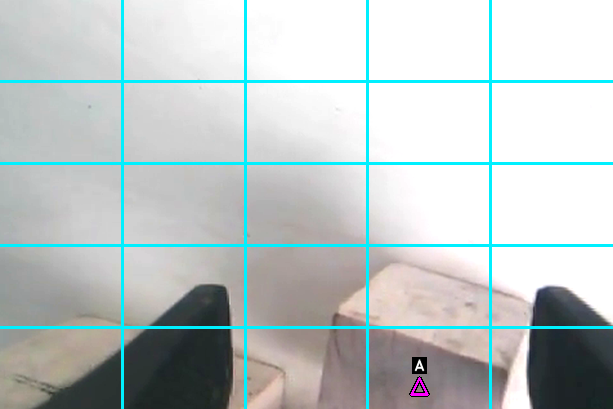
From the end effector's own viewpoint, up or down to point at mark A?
Down.
